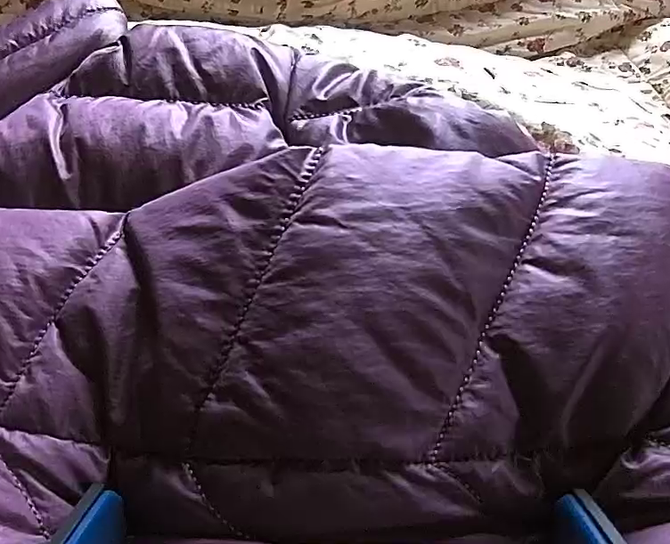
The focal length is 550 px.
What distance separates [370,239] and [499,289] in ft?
0.092

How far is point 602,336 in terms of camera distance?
101mm

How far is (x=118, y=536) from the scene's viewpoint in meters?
0.094

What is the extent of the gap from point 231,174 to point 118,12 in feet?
0.452

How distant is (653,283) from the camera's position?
10.6 cm

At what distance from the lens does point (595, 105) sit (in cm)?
43.7

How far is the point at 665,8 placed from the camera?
70.8 centimetres

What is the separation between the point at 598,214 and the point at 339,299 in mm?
65

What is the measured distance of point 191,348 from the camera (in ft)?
0.343

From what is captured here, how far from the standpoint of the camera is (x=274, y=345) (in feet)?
0.339

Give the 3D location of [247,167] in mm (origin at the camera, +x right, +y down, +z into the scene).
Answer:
(-20, -24, 122)

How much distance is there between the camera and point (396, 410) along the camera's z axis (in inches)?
3.93

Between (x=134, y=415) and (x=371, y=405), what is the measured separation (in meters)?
0.048

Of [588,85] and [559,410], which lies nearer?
[559,410]

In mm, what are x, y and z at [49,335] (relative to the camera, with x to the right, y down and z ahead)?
(-62, 12, 107)

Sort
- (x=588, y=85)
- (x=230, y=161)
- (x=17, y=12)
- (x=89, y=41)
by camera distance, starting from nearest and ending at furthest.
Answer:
1. (x=230, y=161)
2. (x=89, y=41)
3. (x=588, y=85)
4. (x=17, y=12)

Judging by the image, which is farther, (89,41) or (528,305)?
(89,41)

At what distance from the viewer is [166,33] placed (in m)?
0.180

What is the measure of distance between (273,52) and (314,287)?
0.114 meters

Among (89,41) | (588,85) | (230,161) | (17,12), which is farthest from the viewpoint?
(17,12)

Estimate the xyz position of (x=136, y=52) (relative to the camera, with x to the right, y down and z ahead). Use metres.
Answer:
(-0.068, -0.079, 0.173)

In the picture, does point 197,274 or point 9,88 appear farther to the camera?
point 9,88

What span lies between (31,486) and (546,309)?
0.111m
